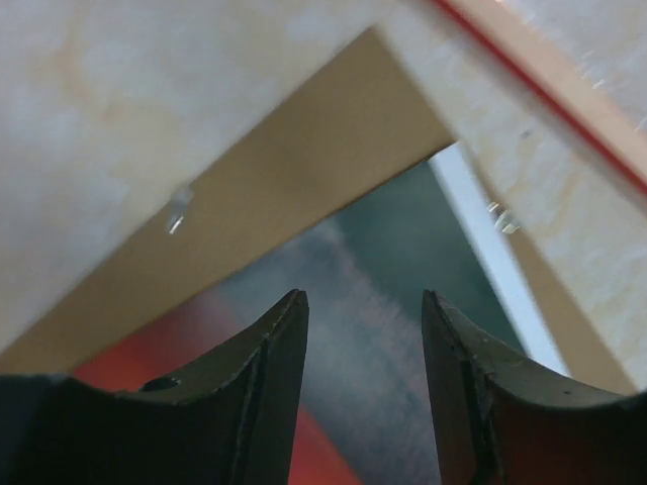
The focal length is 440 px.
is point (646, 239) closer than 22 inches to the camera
Yes.
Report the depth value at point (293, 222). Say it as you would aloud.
Nine inches.
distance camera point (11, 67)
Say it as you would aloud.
Eight inches.
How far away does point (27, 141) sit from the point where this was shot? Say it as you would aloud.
Nine inches.
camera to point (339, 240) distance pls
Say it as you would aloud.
Nine inches.
